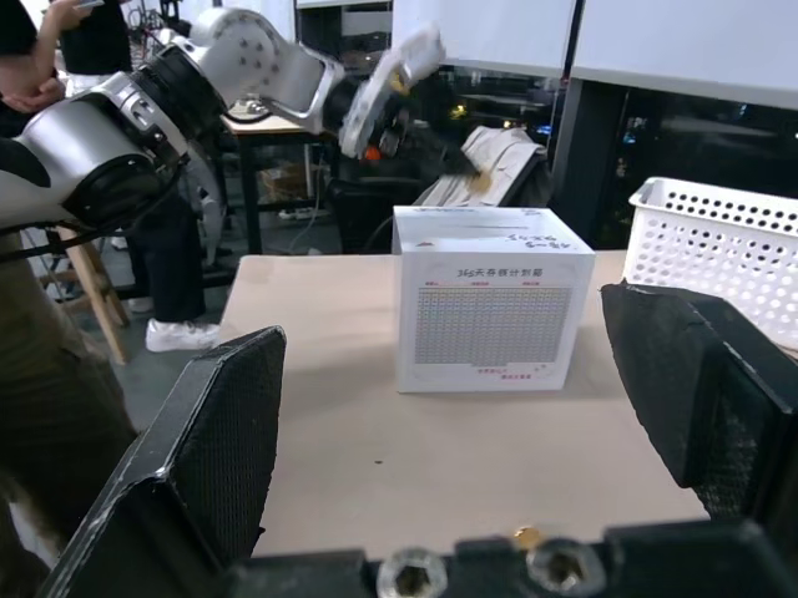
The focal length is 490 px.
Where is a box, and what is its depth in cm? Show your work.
Position in the image: (491, 285)
Opposite edges: (398, 299), (584, 299)
Size in pixels = 584 - 398 = 186 px
Physical size ≈ 15.6 cm
Depth = focal length · physical size / size in pixels = 490 · 15.6 / 186 = 41.1 cm
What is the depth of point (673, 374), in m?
0.075
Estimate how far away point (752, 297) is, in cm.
53.5
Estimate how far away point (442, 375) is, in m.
0.451
